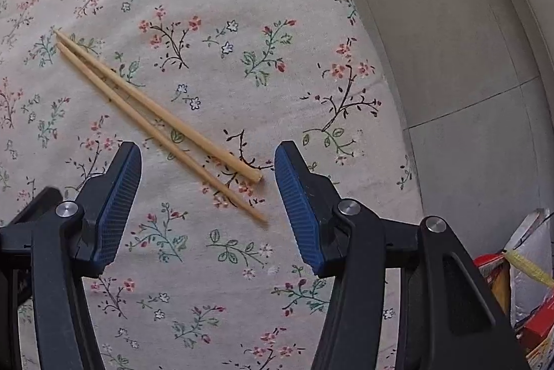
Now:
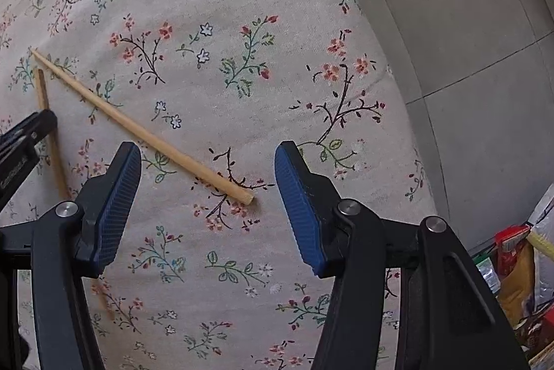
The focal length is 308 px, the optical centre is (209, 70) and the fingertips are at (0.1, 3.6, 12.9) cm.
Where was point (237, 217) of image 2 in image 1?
[243, 196]
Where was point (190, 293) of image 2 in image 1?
[186, 274]
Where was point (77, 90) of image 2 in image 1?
[99, 69]
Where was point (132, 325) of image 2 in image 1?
[118, 309]
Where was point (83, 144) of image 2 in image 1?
[97, 120]
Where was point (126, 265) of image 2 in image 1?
[123, 243]
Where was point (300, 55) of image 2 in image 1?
[312, 55]
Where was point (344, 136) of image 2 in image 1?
[346, 126]
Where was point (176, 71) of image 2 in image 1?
[200, 59]
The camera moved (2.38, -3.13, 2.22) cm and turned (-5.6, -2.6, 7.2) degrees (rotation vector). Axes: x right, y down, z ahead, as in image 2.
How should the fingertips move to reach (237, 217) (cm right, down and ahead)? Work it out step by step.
In image 1: (243, 196)
Lens distortion: too large to triangulate
Estimated depth ≈ 17.7 cm
Right of the camera ≈ 1.7 cm
Down from the camera ≈ 9.2 cm
From the fingertips = (right, down, depth) − fingertips = (1.7, 9.2, 17.7) − (0.1, 3.6, 12.9) = (1.6, 5.6, 4.8) cm
Would closing now pinch that exact spot? no
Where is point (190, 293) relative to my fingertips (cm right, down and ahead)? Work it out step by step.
In image 1: (186, 274)
Lens distortion: too large to triangulate
Estimated depth ≈ 17.8 cm
Right of the camera ≈ -1.4 cm
Down from the camera ≈ 16.0 cm
From the fingertips = (right, down, depth) − fingertips = (-1.4, 16.0, 17.8) − (0.1, 3.6, 12.9) = (-1.5, 12.4, 4.9) cm
Would closing now pinch that exact spot? no
